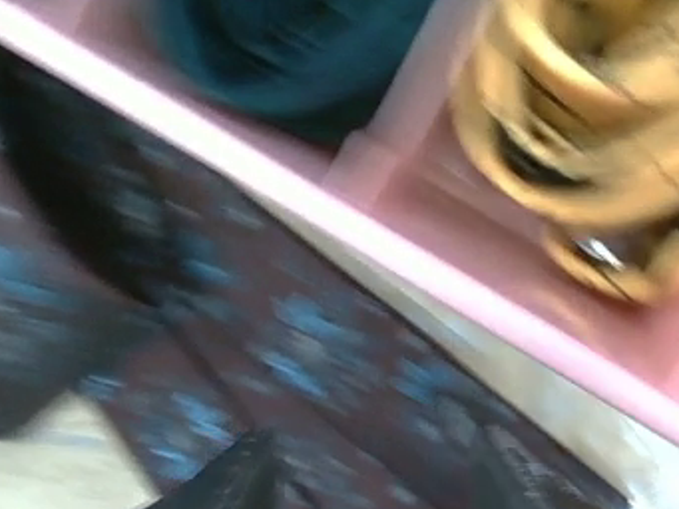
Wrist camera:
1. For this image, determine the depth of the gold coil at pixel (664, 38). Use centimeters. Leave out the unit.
11.2
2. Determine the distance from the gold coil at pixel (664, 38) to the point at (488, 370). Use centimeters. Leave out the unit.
10.2
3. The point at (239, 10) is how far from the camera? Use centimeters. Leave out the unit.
14.8
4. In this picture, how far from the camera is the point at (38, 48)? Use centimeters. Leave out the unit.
12.5
